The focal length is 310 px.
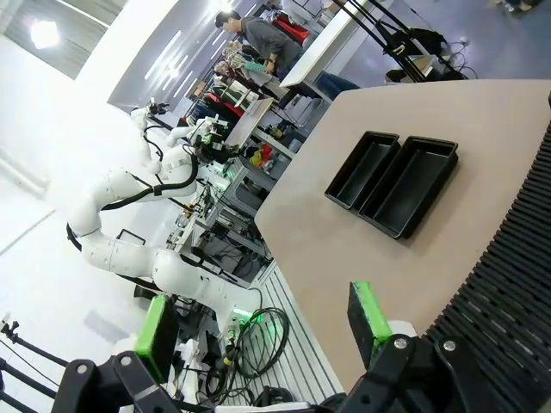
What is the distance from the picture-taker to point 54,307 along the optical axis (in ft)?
8.48

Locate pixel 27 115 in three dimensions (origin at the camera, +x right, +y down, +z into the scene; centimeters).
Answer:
(-339.1, -134.2, 313.6)

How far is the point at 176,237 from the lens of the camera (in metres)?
2.65

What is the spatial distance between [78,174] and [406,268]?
172.09 inches

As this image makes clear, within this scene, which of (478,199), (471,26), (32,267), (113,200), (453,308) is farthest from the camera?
(32,267)

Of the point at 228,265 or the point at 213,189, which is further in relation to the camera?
the point at 228,265

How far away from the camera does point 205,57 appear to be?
6.95 meters

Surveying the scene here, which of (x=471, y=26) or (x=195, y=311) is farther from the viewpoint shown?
(x=195, y=311)

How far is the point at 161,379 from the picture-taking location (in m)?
0.10

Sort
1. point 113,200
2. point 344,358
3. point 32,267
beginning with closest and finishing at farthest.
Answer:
point 344,358, point 113,200, point 32,267

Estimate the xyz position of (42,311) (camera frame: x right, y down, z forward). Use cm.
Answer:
(-237.7, 98.4, 243.0)

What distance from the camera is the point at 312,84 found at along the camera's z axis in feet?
6.63

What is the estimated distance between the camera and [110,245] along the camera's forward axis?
90.1 cm

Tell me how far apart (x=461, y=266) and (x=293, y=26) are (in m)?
5.72

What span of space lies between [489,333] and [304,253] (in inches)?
19.82

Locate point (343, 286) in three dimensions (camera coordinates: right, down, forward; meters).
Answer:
(0.122, 0.133, 0.558)

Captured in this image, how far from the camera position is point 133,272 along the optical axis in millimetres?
933

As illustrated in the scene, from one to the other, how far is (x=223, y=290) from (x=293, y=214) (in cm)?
36.4

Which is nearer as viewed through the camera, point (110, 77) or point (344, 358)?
point (344, 358)

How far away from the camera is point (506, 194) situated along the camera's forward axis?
34.7 cm

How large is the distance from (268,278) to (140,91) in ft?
15.63

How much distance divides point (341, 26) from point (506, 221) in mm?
2021

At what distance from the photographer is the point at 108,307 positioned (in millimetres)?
3172
